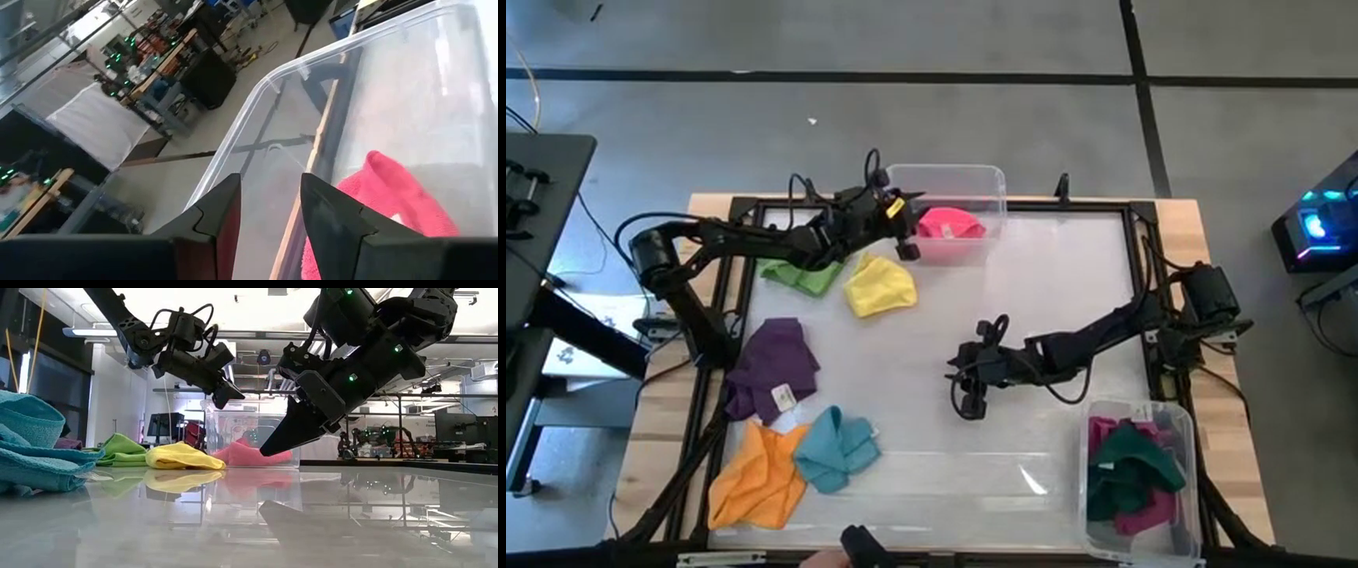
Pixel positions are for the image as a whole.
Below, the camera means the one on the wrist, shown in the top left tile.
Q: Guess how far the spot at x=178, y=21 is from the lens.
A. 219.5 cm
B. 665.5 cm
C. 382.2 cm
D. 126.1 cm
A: C.
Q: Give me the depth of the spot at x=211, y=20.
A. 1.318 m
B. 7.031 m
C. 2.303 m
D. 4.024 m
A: D.
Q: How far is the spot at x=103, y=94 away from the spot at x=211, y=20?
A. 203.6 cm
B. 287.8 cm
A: A.
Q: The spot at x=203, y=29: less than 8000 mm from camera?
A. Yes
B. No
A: A.
